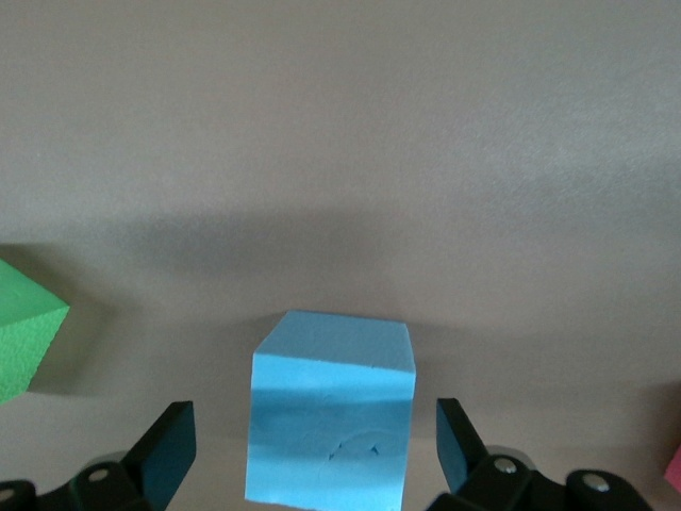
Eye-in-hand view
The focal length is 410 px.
Give the two-axis move, ignoring depth, that centers the gripper on the green block at pixel column 32, row 313. [millimeters] Format: JSON Use signs: + is right and up. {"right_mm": -138, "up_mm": 29}
I need to line up with the blue block at pixel column 334, row 378. How far sideways in millimeters? Format: JSON Use signs: + is right. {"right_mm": 8}
The blue block at pixel column 334, row 378 is how far from the camera in millimeters? Format: JSON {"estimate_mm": 142}
